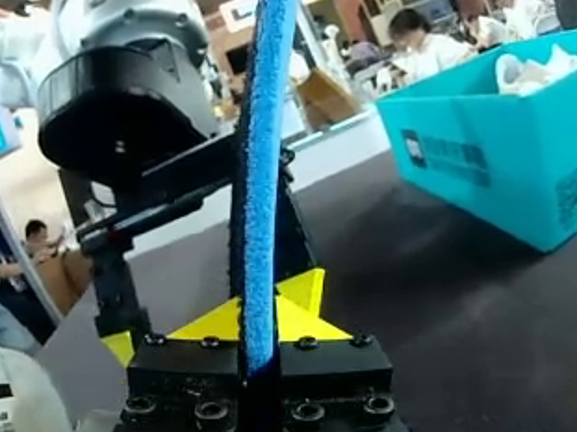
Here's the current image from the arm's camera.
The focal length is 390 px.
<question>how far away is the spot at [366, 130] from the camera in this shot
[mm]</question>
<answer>1308 mm</answer>
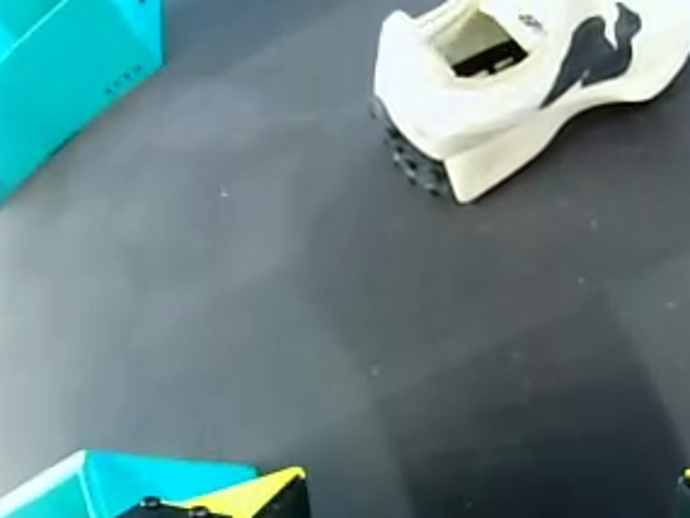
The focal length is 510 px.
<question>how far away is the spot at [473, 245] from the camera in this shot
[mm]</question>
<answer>311 mm</answer>
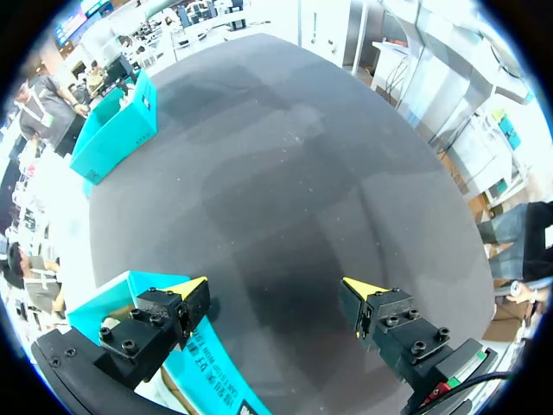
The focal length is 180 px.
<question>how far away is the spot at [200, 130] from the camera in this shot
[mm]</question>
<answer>393 mm</answer>
